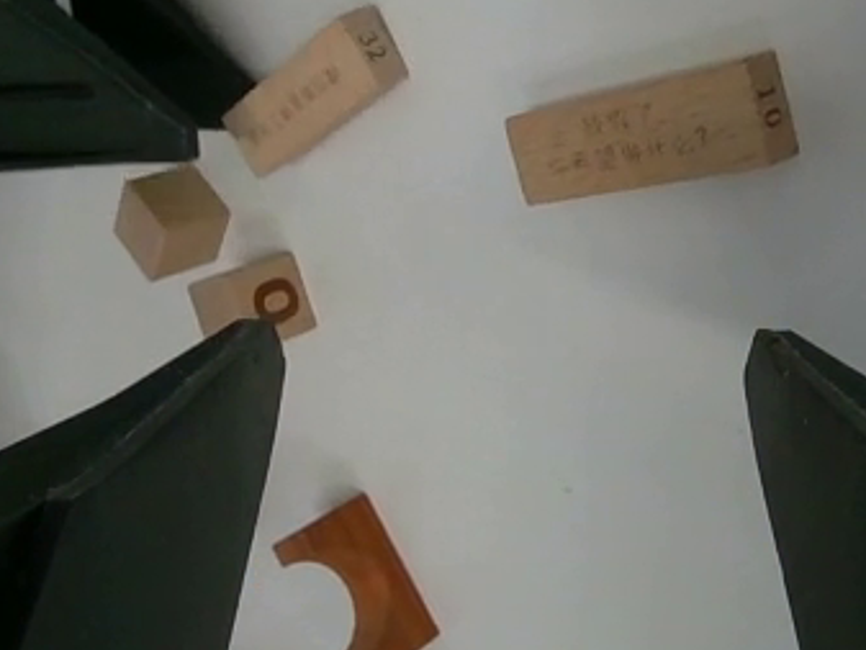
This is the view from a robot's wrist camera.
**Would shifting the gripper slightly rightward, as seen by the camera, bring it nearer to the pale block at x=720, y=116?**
yes

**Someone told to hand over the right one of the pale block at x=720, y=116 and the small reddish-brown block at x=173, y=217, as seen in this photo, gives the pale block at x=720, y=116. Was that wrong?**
no

